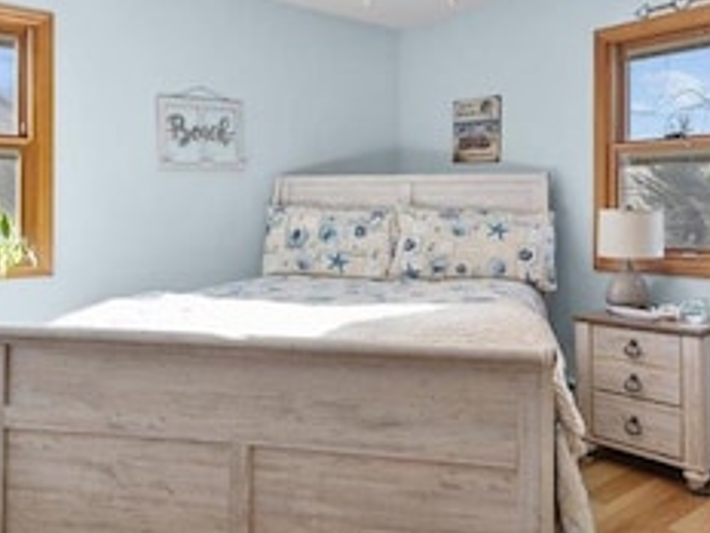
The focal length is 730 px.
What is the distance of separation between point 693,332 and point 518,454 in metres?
1.57

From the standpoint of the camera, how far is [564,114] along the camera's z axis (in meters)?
3.90

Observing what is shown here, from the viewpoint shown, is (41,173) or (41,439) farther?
(41,173)

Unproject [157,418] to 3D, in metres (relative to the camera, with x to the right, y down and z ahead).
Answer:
(-0.51, 0.39, 2.04)

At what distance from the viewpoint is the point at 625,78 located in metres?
3.68

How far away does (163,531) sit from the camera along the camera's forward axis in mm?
2074

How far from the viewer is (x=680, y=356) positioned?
297 cm

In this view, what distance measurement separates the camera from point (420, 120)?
476 centimetres

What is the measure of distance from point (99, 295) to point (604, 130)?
273cm

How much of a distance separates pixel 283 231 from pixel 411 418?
2.50 m

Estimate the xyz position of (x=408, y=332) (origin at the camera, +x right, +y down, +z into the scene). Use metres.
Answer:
(0.19, 0.20, 2.41)

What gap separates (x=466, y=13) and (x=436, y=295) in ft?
6.53

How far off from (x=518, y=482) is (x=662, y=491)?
1584mm

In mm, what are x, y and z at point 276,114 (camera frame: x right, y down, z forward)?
(-443, -928, 4382)

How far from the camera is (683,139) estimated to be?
3.43m

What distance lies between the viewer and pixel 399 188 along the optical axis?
424cm

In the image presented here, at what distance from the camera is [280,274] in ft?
13.6

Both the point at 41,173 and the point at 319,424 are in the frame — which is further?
the point at 41,173

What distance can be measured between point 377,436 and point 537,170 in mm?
2606

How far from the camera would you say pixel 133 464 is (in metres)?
2.07

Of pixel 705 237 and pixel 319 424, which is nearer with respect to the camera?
pixel 319 424
